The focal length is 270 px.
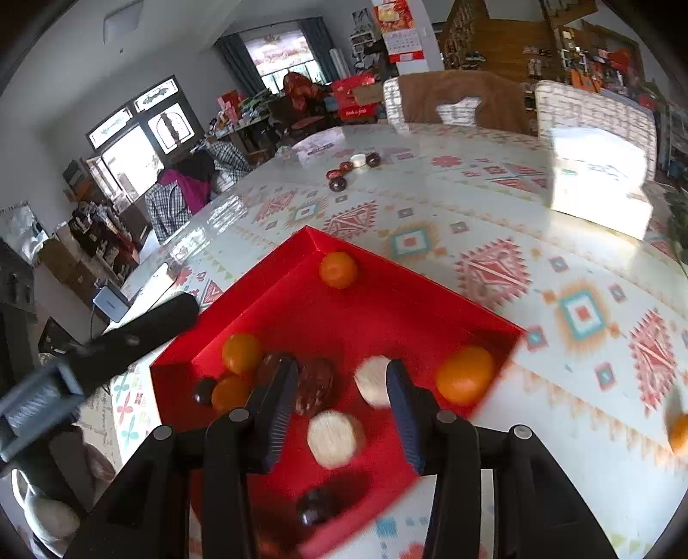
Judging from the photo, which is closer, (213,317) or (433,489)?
(433,489)

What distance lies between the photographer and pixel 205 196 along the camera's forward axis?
0.894 meters

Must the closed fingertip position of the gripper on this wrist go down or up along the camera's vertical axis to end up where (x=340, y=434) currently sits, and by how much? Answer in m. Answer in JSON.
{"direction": "down", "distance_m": 0.041}

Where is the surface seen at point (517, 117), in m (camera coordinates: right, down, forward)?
(0.495, -0.500, 0.478)

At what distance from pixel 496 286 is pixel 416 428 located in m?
0.168

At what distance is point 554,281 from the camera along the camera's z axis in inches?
6.77

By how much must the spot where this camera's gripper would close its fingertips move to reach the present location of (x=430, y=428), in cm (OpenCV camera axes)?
(2.7, 0.4, -5.8)

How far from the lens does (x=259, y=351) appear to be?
0.679 feet

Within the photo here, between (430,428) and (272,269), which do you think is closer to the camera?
(430,428)

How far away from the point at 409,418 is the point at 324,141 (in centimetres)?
73.7

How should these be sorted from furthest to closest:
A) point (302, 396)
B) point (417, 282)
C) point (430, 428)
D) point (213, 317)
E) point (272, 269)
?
point (272, 269), point (213, 317), point (417, 282), point (302, 396), point (430, 428)

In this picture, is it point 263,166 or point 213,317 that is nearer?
point 213,317

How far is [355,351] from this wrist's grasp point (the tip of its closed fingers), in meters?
0.068

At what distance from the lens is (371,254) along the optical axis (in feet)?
0.688

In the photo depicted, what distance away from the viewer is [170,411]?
0.186m

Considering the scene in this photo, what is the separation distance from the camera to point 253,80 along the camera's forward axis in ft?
12.024

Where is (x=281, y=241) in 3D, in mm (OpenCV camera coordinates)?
(-79, -74, 342)

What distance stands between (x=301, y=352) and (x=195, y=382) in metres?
0.121

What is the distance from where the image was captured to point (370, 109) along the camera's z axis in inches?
82.03

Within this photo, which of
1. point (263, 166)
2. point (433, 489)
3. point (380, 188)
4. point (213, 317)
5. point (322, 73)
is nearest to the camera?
point (433, 489)

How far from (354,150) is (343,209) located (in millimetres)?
253

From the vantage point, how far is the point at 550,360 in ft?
0.452

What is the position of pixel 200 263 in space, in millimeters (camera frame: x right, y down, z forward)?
(-233, -56, 394)

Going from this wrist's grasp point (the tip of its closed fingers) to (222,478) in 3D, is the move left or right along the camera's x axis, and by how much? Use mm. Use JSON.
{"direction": "left", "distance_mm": 30}

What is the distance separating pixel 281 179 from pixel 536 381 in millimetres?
558

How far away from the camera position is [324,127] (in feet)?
9.355

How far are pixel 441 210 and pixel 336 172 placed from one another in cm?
21.1
